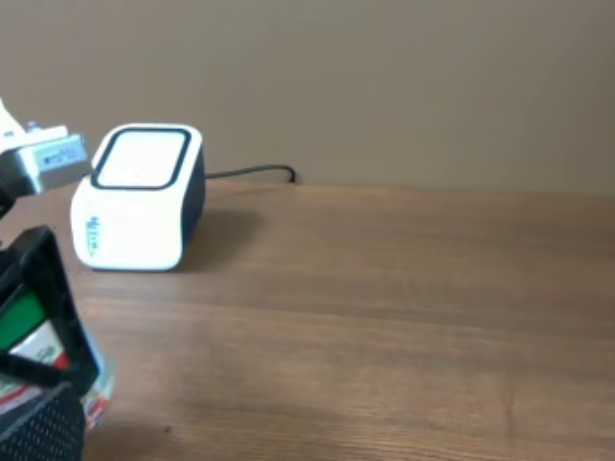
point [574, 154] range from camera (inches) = 22.8
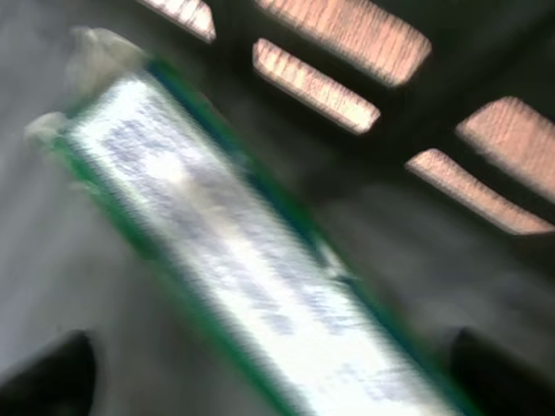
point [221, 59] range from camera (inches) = 3.8
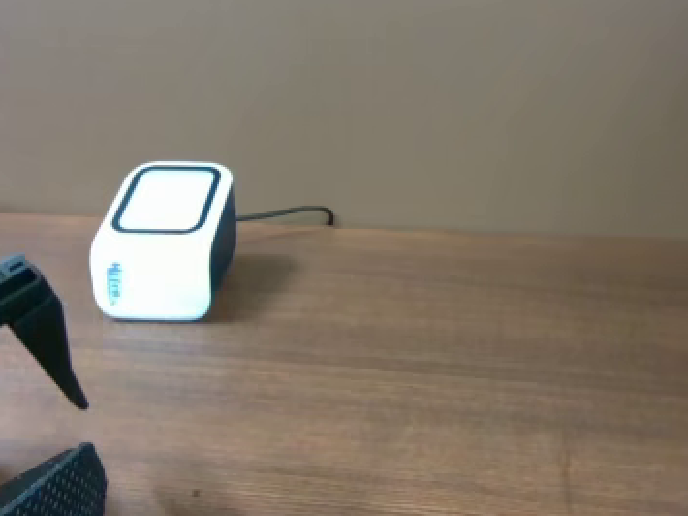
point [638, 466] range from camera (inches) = 13.1
